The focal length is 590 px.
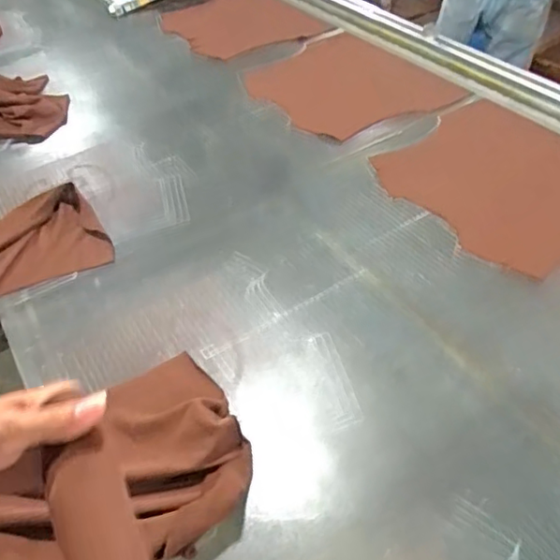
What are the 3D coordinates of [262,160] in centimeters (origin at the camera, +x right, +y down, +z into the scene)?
(-3.6, -24.7, 119.4)

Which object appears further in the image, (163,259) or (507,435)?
(163,259)

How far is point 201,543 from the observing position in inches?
26.49

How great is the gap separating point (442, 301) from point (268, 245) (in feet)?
0.987

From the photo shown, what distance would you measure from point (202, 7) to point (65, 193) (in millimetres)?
974

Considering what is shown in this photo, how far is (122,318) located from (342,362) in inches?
13.51

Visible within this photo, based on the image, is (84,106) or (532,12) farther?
(532,12)

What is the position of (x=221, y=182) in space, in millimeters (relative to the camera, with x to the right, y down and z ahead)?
(-117, -196, 1154)

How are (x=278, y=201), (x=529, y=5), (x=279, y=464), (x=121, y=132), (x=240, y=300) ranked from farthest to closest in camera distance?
(x=529, y=5)
(x=121, y=132)
(x=278, y=201)
(x=240, y=300)
(x=279, y=464)

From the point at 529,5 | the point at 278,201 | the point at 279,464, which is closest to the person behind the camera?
the point at 279,464

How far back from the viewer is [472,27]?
2.096 metres

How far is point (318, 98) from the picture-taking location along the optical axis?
1.610 m

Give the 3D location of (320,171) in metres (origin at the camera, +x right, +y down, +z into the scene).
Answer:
(0.080, -0.215, 1.156)

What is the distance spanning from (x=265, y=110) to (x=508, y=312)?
0.718 meters

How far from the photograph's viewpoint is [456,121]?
1232 millimetres

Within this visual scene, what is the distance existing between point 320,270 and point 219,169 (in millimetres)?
352

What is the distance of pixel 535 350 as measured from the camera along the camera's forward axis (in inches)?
33.25

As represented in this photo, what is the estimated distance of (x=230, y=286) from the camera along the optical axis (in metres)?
0.954

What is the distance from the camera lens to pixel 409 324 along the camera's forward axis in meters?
0.880

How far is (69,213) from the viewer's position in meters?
1.067

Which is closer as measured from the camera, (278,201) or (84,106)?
(278,201)

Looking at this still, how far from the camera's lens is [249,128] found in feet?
4.196

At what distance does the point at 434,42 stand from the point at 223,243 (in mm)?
864
